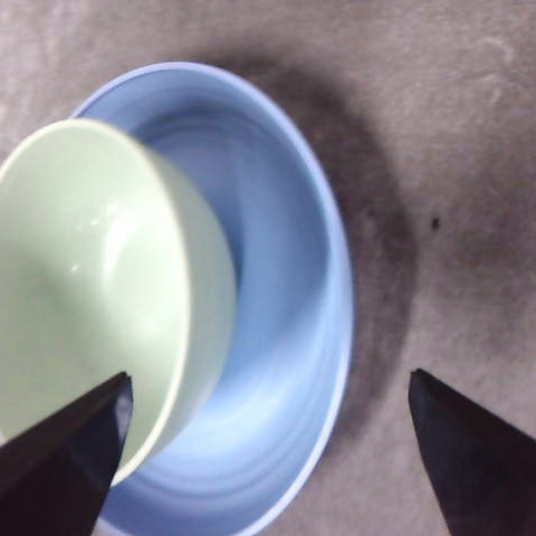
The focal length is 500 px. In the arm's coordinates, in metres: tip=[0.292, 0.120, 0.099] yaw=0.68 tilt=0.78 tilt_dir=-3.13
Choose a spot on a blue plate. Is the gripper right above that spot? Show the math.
Blue plate: at (323, 334)
Spot straight below the gripper: (392, 364)
Gap right in the picture ≈ -0.022 m
Gap up in the picture ≈ 0.010 m
Picture right, in the arm's axes = (cos(yaw), sin(yaw)) = (cos(0.68), sin(0.68)) = (0.778, 0.629)
Picture up, in the arm's axes = (-sin(yaw), cos(yaw)) = (-0.629, 0.778)
Move = gap right · picture right + gap up · picture up = -0.022 · (0.778, 0.629) + 0.010 · (-0.629, 0.778) = (-0.023, -0.006) m
Target = tip + move = (0.292, 0.120) + (-0.023, -0.006) = (0.269, 0.114) m
Length of the move = √((-0.023)² + (-0.006)²) = 0.024 m
Lined up (within 0.02 m)? 0.024 ≥ 0.02, so no
